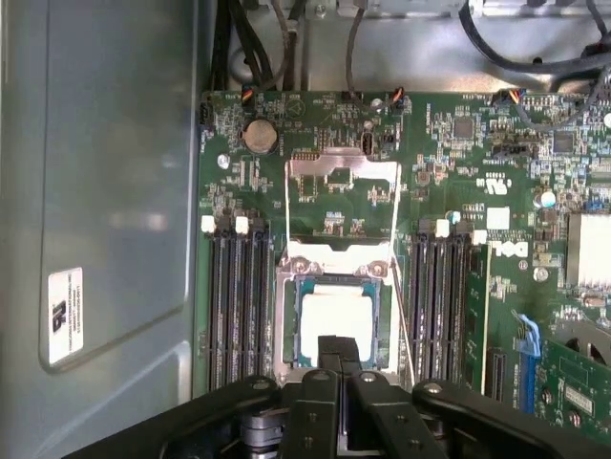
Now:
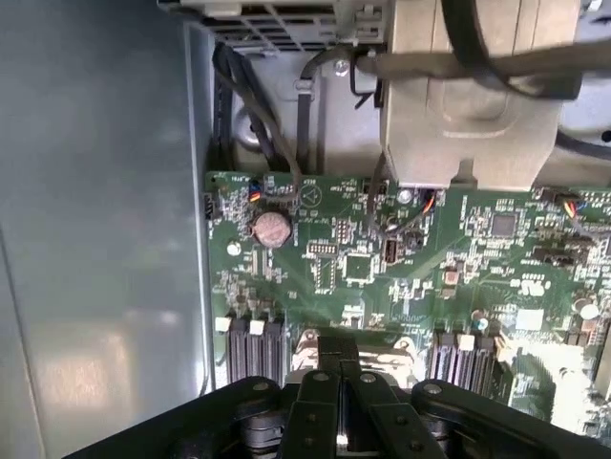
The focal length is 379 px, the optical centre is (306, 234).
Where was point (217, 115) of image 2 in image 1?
[215, 52]
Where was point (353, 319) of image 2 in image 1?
[335, 226]
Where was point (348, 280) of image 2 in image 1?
[330, 186]
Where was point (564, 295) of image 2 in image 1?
[525, 192]
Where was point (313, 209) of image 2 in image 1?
[297, 121]
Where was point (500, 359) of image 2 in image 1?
[475, 241]
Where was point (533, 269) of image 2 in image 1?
[494, 168]
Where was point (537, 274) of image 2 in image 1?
[499, 173]
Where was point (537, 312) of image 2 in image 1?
[504, 209]
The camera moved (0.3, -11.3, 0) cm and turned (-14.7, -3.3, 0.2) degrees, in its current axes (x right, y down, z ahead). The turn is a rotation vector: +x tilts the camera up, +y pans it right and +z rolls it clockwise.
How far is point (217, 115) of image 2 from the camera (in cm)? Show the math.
Match in image 1: (215, 52)
Lens distortion: small
Corrected for the turn = (215, 52) rotated by (14.7, 3.3, -0.2) degrees = (223, -84)
Disparity in y = -84 − 115 = -199 px
Pixels from centre = -84 − 234 = -318 px
Depth = (focal length × move down − pixels from centre × move ahead) / disparity = (379 × (-11.3) − (-318) × 0) / (-199) = (-4282.7 − 0) / (-199) = -4282.7 / (-199) = 21.5 cm
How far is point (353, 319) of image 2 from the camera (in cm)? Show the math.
Match in image 1: (335, 226)
Lens distortion: small
Corrected for the turn = (335, 226) rotated by (14.7, 3.3, -0.2) degrees = (359, 125)
Disparity in y = 125 − 319 = -194 px
Pixels from centre = 125 − 234 = -109 px
Depth = (focal length × move down − pixels from centre × move ahead) / disparity = (379 × (-11.3) − (-109) × 0) / (-194) = (-4282.7 − 0) / (-194) = -4282.7 / (-194) = 22.1 cm
